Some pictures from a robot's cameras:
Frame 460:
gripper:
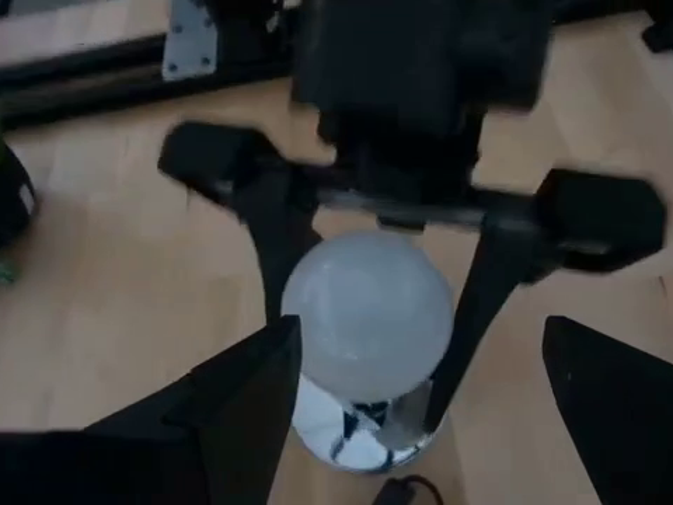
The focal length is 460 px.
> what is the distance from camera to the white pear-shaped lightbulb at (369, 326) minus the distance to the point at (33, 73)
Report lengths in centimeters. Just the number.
-31.8
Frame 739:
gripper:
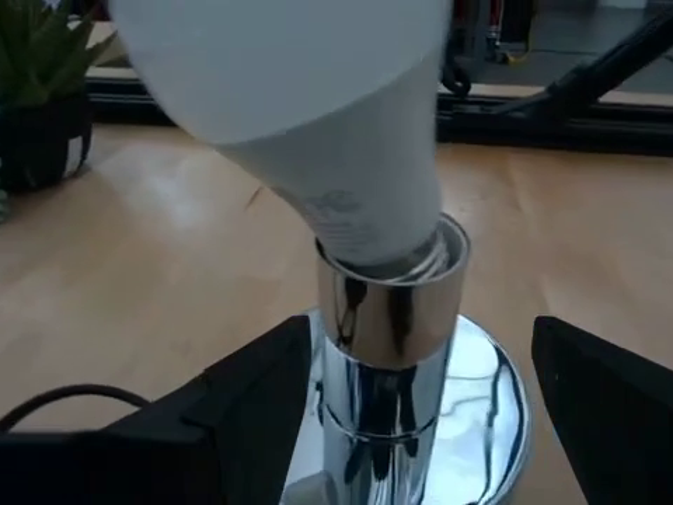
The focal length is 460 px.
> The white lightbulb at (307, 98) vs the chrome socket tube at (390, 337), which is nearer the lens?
white lightbulb
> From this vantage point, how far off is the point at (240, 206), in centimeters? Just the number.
29.3
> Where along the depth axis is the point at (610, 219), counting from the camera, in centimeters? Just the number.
27.0
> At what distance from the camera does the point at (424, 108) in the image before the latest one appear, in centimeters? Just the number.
11.4
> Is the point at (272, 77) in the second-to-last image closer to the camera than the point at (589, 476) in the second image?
No
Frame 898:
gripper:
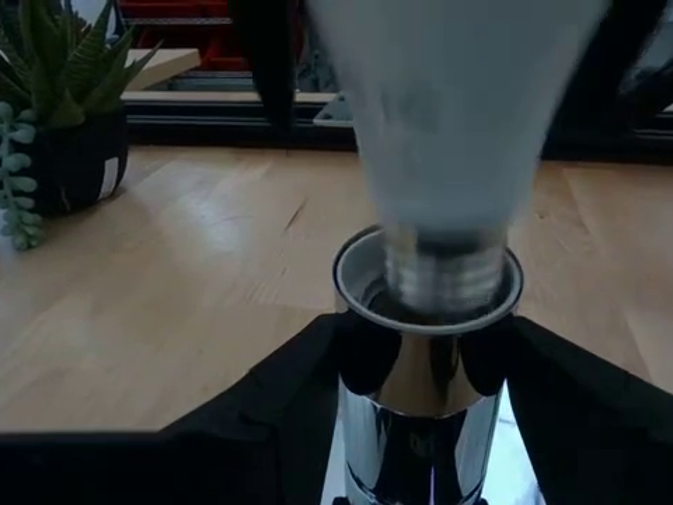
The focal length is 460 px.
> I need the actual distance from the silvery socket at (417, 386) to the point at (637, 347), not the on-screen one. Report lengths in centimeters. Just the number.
13.6
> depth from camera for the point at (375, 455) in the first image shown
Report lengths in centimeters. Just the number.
24.8
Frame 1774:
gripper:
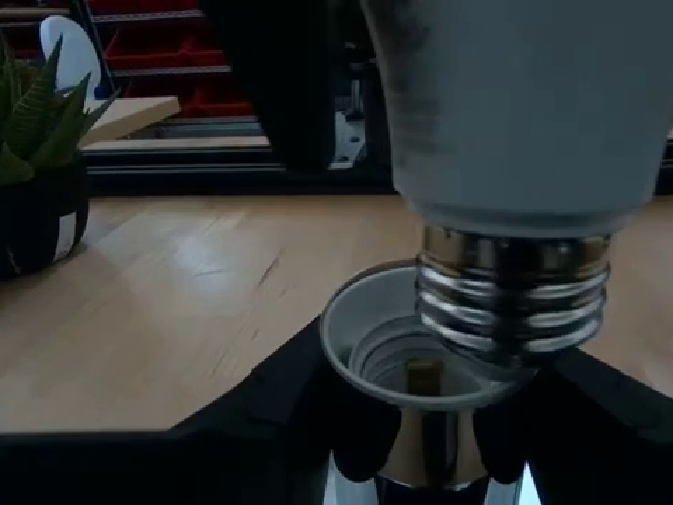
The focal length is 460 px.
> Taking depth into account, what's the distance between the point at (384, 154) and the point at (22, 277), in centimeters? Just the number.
24.3
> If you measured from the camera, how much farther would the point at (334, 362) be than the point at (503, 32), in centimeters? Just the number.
3.7
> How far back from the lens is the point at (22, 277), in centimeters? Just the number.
27.8
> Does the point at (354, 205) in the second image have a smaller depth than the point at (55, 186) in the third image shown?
Yes
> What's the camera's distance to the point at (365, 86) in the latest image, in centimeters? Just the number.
32.5
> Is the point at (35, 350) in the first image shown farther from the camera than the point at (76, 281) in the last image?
Yes
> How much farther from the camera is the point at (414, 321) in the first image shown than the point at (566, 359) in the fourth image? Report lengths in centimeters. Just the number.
6.2
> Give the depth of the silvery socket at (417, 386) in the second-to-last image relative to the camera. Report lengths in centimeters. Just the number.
8.5
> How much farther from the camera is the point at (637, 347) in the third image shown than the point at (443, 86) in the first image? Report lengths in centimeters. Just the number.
5.8
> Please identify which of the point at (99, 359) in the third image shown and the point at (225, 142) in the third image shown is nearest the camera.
point at (99, 359) in the third image shown
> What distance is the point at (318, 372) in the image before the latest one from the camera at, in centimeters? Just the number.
8.0
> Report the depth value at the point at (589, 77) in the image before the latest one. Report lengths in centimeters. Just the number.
9.0
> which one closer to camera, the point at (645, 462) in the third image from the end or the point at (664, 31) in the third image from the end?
point at (645, 462) in the third image from the end
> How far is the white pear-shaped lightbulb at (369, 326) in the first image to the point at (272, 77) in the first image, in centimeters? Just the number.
35.0
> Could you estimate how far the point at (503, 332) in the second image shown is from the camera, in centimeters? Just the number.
19.5
